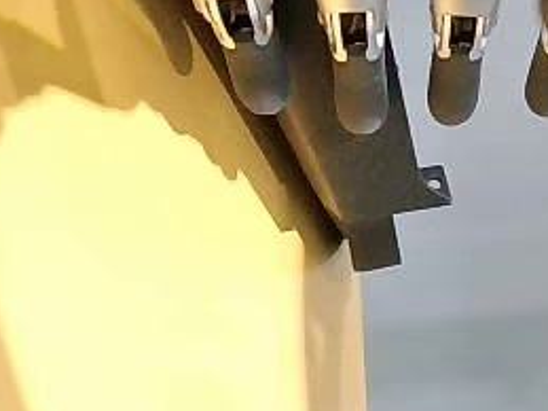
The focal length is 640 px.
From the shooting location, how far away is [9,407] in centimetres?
10.2

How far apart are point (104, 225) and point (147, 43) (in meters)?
0.05

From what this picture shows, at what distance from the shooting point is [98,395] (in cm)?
12.3

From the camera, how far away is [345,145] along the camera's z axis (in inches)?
9.02

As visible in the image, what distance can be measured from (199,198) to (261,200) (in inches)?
1.99

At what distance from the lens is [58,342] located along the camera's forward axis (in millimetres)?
115

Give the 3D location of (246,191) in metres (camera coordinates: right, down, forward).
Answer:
(-0.009, -0.004, 0.218)

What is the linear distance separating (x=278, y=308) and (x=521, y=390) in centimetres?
52.7

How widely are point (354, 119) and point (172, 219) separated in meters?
0.06

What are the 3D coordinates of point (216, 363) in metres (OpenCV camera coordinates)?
(-0.015, 0.042, 0.176)

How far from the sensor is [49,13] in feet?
0.42

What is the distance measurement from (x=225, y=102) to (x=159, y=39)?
0.140ft

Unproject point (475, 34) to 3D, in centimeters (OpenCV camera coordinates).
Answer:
(4.8, -4.1, 14.7)

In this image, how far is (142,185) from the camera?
0.494 ft

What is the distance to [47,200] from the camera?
0.387ft

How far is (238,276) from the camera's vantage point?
7.81 inches

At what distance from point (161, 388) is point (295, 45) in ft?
0.33

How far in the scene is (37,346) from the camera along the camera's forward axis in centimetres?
11.0
